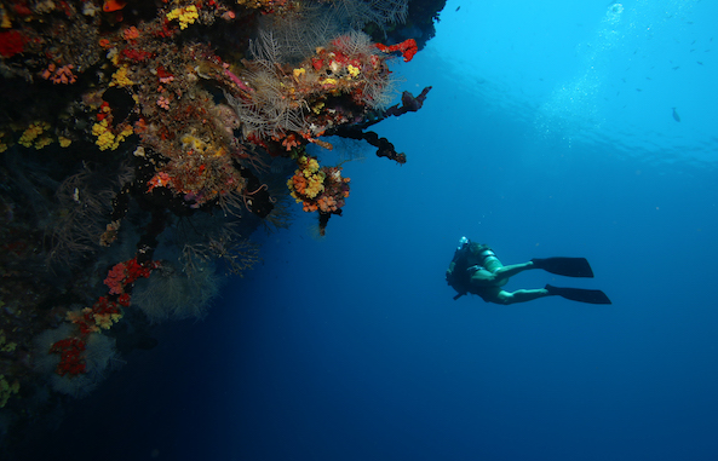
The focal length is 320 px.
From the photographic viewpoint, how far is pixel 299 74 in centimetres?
266

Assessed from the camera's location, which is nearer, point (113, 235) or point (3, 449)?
point (113, 235)

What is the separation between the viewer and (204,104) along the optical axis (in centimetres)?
301

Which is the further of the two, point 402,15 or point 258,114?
point 402,15

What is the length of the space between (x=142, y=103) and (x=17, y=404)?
5.70 meters

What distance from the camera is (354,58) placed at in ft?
8.69

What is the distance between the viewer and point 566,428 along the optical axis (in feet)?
147

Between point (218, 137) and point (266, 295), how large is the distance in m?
19.2

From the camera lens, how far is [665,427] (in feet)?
132

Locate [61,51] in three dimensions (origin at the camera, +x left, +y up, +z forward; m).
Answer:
(2.17, 1.32, 2.49)

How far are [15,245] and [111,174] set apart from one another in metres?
1.54

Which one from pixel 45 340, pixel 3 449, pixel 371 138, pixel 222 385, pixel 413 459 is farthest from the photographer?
pixel 413 459

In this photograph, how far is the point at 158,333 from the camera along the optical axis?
29.1ft

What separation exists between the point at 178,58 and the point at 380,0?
3.54 metres

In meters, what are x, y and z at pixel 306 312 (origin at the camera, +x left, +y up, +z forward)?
(7.48, -12.22, 49.19)

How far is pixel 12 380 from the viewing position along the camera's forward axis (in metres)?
4.89

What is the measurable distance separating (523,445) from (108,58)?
52732 mm

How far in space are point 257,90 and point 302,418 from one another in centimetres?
2986

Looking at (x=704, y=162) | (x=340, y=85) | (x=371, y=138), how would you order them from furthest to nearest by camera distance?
(x=704, y=162), (x=371, y=138), (x=340, y=85)

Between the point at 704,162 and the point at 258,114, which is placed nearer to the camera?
the point at 258,114

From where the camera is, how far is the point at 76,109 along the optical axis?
9.86 feet

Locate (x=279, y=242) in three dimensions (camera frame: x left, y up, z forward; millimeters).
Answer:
(4768, -695, 20137)

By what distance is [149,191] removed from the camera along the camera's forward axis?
288 centimetres
